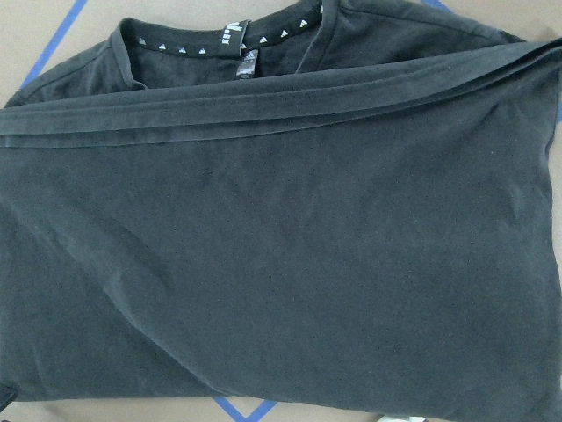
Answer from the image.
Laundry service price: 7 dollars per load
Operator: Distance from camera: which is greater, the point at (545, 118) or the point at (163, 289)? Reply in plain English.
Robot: The point at (163, 289) is further.
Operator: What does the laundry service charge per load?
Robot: 7 dollars.
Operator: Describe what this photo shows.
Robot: A dark grey shirt lies on a light surface marked with blue lines, with its lower part folded up towards the neckline. Small white logos run along the inside of the collar. The fabric is slightly wrinkled and fills most of the view.
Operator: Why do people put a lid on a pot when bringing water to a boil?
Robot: A lid traps heat and steam, so the water boils sooner.
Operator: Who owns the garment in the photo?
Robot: I can't tell from the photo.
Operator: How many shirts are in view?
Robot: One.
